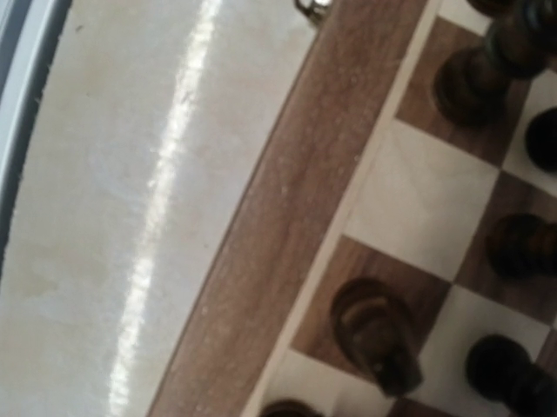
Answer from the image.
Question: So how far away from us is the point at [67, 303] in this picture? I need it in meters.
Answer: 0.134 meters.

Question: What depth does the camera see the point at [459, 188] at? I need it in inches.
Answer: 4.1 inches.

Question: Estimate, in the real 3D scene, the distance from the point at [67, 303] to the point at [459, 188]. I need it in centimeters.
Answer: 12.1 centimeters.

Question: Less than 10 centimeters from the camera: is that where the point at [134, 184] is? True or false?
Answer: False.

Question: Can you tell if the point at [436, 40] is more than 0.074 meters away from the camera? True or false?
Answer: True.

